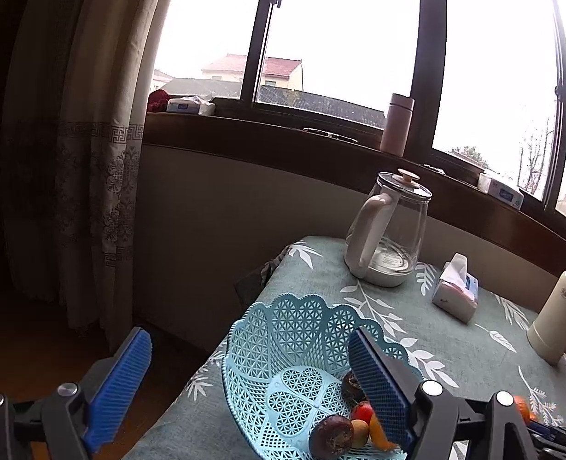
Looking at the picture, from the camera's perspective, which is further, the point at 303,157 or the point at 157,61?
the point at 157,61

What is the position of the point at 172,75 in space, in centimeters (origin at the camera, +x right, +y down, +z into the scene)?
(-38.0, -57.8, 87.4)

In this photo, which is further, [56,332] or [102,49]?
[56,332]

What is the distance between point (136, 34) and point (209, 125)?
1.221ft

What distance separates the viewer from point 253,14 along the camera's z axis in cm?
74.4

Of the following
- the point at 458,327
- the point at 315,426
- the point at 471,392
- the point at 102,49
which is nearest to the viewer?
the point at 315,426

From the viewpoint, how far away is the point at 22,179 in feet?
2.637

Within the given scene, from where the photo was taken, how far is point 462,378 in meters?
0.304

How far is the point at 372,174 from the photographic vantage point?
675 mm

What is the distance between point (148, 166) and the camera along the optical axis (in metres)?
0.841

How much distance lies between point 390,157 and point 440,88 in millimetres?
327

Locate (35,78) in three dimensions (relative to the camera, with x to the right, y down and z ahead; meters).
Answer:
(-0.944, -0.652, 0.678)

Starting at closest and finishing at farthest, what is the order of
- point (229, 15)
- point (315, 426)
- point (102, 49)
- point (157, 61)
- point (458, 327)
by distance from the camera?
point (315, 426), point (458, 327), point (102, 49), point (229, 15), point (157, 61)

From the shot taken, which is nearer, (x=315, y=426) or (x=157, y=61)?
(x=315, y=426)

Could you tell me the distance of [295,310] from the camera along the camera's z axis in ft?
0.964

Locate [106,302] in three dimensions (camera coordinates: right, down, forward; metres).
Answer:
(-0.623, 0.249, 0.839)

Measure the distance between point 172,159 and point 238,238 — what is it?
1.053 ft

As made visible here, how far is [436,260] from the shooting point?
0.679 metres

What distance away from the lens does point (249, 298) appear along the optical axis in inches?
30.16

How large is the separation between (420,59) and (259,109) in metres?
0.534

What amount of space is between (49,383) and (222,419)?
3.372 ft

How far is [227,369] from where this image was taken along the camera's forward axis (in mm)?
187

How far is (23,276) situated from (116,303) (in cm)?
68.3
